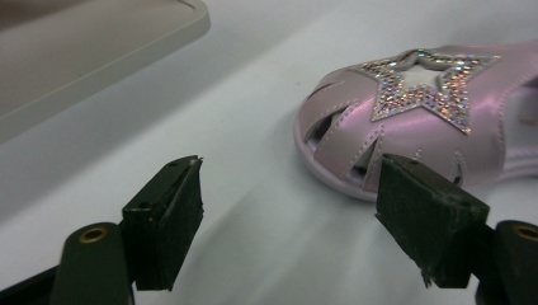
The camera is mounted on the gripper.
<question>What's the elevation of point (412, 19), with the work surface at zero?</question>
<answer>approx. 0.0 cm</answer>
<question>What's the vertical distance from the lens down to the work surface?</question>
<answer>approx. 11.4 cm</answer>
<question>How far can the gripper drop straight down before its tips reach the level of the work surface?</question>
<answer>approx. 1.9 cm</answer>
